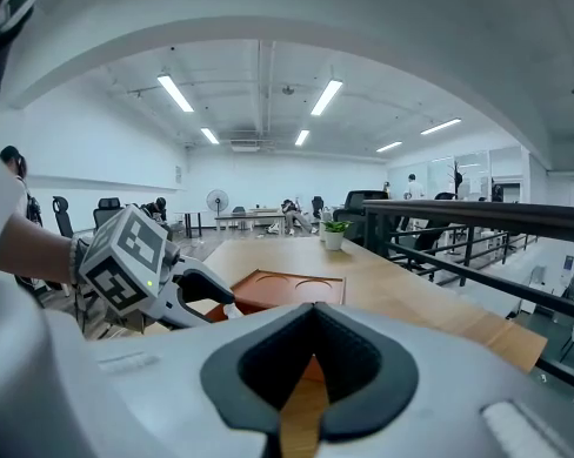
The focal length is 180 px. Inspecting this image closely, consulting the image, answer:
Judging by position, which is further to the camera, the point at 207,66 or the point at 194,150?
the point at 194,150

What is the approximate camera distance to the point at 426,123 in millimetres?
4010

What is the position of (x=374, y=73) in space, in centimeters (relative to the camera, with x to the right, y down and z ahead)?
(167.5, -315.0, 253.3)

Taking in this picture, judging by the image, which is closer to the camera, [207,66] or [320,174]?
[207,66]

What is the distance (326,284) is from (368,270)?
12.36 inches

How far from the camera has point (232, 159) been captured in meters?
5.825

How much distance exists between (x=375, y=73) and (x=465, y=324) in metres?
4.265

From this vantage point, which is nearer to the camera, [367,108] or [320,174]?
[367,108]

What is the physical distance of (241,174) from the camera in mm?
5902

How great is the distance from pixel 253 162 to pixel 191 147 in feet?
7.894

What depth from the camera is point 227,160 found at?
5828 millimetres

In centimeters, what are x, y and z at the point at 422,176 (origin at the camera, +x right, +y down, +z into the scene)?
(438.9, -167.3, 461.2)

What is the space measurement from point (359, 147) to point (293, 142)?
2406 mm

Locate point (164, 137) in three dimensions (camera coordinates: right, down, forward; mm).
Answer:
(-3624, -2521, 4322)

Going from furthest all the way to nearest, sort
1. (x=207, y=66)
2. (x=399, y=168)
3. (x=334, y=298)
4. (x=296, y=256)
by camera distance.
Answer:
(x=399, y=168)
(x=207, y=66)
(x=296, y=256)
(x=334, y=298)

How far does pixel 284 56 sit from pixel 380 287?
12.261 feet

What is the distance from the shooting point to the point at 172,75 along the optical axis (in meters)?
2.358

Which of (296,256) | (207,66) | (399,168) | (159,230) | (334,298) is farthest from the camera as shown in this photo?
(399,168)

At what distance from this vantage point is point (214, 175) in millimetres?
5890

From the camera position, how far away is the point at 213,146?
5.736m

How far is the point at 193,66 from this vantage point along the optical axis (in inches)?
88.76

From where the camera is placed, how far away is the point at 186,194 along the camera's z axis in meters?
5.953

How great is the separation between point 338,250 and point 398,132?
6.359 m
